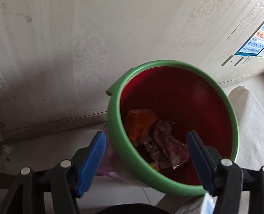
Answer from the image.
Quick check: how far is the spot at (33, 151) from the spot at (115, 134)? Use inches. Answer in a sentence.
The Euclidean distance from the spot at (33, 151) to the spot at (115, 134) measures 22.7 inches.
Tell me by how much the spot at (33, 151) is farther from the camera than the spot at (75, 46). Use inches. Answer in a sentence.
Relative to the camera, the spot at (33, 151) is deeper than the spot at (75, 46) by 10.4 inches.
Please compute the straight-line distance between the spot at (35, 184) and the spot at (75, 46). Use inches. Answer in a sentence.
The real-world distance between the spot at (35, 184) and the spot at (75, 46) is approximately 10.8 inches.
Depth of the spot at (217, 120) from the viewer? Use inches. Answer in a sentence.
Measured from the camera, the spot at (217, 120) is 11.2 inches away.
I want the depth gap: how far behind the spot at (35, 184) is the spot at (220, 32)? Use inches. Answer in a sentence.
The distance from the camera to the spot at (220, 32) exceeds that to the spot at (35, 184) by 12.7 inches.
